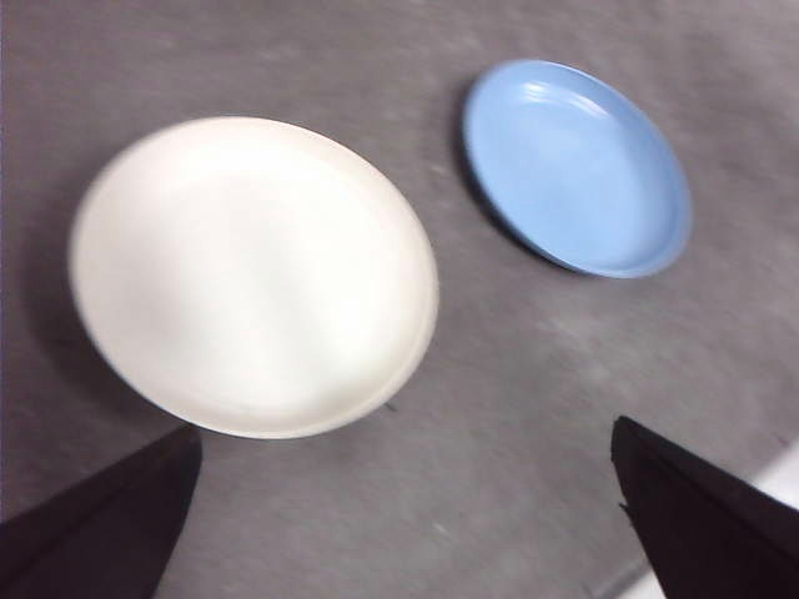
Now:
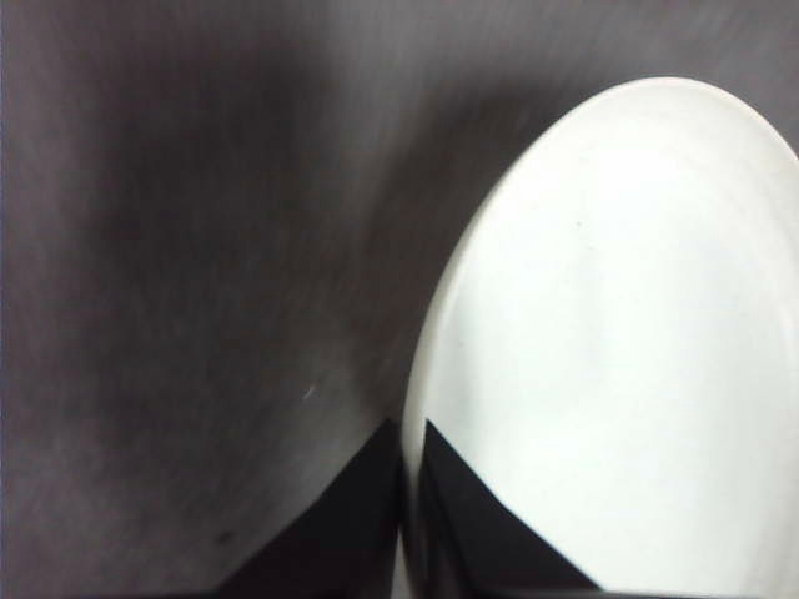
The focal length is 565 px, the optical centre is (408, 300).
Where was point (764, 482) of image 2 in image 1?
[389, 257]
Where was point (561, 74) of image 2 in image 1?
[213, 87]
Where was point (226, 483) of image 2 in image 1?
[57, 319]
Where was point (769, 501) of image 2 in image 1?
[398, 267]
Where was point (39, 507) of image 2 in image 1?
out of view
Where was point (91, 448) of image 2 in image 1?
out of view
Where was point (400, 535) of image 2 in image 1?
on the gripper
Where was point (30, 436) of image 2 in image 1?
out of view
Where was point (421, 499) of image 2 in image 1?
on the gripper
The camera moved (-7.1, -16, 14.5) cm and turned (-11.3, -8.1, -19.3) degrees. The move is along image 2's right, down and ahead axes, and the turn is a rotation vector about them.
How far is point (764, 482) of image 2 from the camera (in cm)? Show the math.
Match in image 1: (389, 257)
Lens distortion: small
Without the rotation = (389, 257) rotated by (11.3, 8.1, 19.3) degrees = (504, 153)
Disparity in y = 153 - 482 = -329 px
Pixels from centre = 153 - 300 = -147 px
Depth = (focal length · move down - pixels from centre · move ahead) / disparity = (565 · (-16) - (-147) · 14.5) / (-329) = (-9040 - (-2131.5)) / (-329) = -6908.5 / (-329) = 21.0 cm
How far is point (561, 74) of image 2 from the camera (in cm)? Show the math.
Match in image 1: (213, 87)
Lens distortion: small
Without the rotation = (213, 87) rotated by (11.3, 8.1, 19.3) degrees = (387, -87)
Disparity in x = 387 - 561 = -174 px
Pixels from centre = 387 - 408 = -21 px
Depth = (focal length · move right - pixels from centre · move ahead) / disparity = (565 · (-7.1) - (-21) · 14.5) / (-174) = (-4011.5 - (-304.5)) / (-174) = -3707 / (-174) = 21.3 cm
